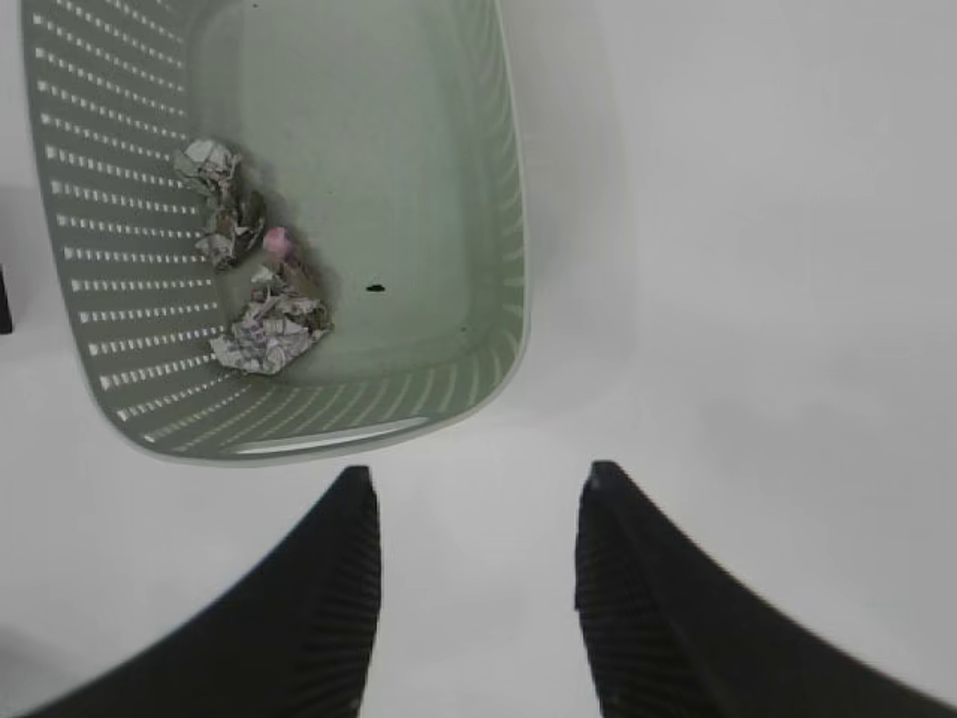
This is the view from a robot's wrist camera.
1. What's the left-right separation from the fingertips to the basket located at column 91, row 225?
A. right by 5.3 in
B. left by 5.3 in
B
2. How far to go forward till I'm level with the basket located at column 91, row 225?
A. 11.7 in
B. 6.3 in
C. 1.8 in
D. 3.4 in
B
